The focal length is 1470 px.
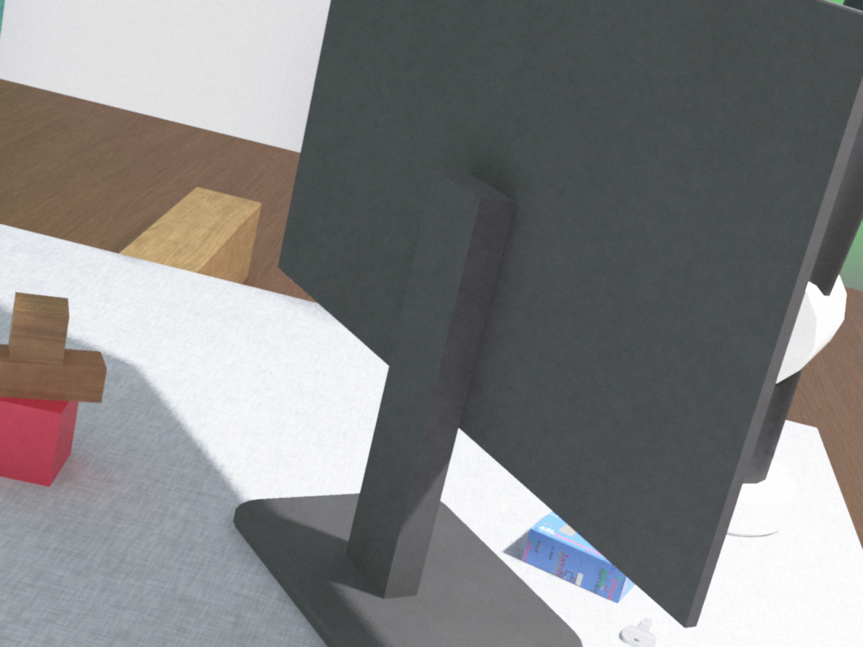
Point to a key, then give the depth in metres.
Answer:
(639, 635), 0.987 metres

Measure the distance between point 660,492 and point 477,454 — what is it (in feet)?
1.51

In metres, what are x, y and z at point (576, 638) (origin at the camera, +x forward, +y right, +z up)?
(0.950, 0.093, -0.203)

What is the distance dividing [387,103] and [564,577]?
354 millimetres

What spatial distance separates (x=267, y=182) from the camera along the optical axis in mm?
4815

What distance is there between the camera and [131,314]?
133.4 cm

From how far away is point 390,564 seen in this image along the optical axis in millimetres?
936

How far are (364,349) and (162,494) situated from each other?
387 millimetres

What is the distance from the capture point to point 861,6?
106.9 centimetres

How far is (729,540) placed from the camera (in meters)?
1.17

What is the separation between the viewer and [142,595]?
0.90 metres

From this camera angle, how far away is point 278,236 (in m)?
4.29

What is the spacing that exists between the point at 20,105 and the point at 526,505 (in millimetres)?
4264

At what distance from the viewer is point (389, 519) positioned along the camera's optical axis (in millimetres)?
938

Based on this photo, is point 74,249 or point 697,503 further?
point 74,249

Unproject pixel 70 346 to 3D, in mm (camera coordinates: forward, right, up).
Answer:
(1236, -303, -19)

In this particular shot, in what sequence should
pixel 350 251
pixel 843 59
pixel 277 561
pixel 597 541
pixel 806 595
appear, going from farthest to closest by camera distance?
pixel 806 595, pixel 350 251, pixel 277 561, pixel 597 541, pixel 843 59

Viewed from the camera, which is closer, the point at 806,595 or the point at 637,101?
the point at 637,101
